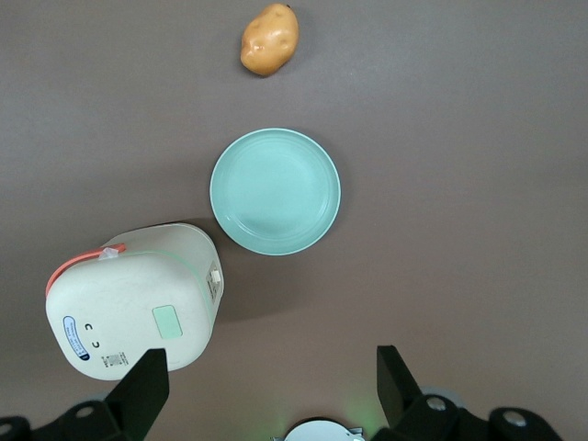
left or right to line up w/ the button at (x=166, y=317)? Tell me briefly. Left, judging by the image.
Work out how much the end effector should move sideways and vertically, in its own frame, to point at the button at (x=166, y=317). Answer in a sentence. Move the gripper 14.8 cm to the left and 9.5 cm down.
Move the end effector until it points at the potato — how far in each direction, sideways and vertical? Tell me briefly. About 2.7 cm to the left and 25.0 cm up.
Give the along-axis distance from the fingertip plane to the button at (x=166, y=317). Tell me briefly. Looks like 25.6 cm.
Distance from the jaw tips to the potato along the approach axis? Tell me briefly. Something like 33.3 cm.
